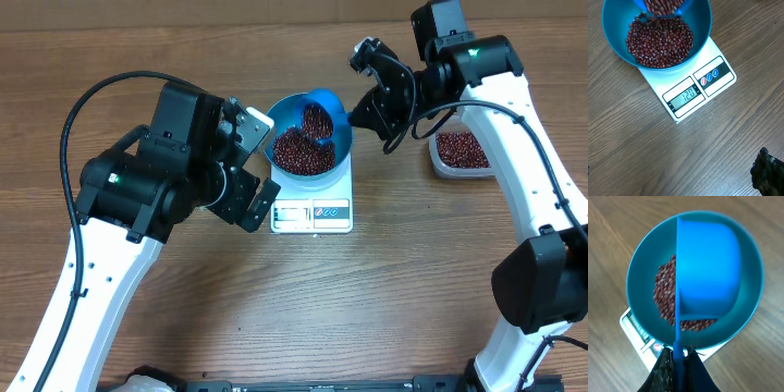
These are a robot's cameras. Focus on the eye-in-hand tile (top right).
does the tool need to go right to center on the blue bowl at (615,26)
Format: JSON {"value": false}
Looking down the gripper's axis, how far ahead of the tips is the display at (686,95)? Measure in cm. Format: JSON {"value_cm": 24.2}
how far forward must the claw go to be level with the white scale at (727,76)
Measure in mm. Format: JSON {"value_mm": 266}
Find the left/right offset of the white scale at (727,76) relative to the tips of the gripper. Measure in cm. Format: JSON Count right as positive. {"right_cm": 10.8}
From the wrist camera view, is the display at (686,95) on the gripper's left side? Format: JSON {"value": false}
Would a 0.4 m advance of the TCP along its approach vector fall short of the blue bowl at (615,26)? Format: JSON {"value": false}
